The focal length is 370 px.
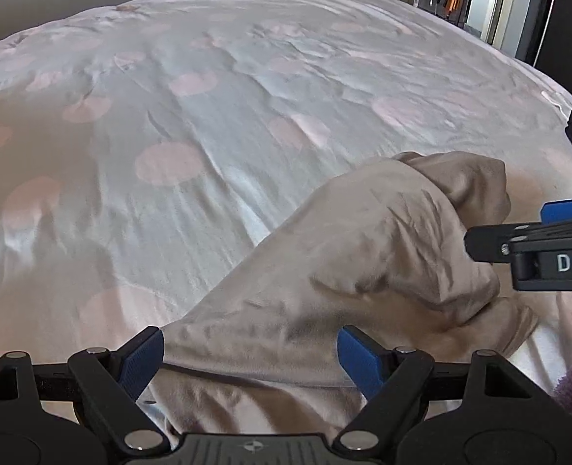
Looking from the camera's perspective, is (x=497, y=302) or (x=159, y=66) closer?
(x=497, y=302)

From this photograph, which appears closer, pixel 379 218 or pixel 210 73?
pixel 379 218

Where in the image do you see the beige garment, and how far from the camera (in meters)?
(354,271), 0.217 meters

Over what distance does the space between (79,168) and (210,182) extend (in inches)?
5.85

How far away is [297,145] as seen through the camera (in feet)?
1.268

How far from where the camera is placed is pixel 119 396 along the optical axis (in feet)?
0.231

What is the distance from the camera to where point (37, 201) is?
0.307 meters

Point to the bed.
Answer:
(200, 124)

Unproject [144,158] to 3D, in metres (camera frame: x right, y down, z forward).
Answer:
(-0.146, -0.078, 0.357)

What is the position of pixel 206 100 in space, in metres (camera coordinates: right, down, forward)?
(-0.099, -0.171, 0.443)

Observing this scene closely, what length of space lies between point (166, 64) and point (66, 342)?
468 mm

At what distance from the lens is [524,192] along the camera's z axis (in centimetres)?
37.4

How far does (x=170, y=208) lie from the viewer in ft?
1.021

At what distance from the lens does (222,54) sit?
556 mm

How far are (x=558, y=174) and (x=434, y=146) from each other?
0.215m

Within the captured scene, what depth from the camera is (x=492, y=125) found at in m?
0.474

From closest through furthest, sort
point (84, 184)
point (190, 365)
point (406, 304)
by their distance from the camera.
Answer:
point (190, 365) → point (406, 304) → point (84, 184)

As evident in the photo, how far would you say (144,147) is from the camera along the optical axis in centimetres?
37.0
